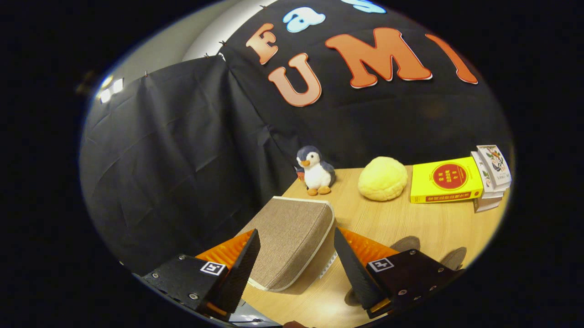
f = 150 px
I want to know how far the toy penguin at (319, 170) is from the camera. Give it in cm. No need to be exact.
60
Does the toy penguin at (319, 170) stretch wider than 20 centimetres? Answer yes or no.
no
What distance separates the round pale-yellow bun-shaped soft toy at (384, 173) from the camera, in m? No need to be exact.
0.40
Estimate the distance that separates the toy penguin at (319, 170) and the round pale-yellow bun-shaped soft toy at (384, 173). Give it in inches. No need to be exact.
10
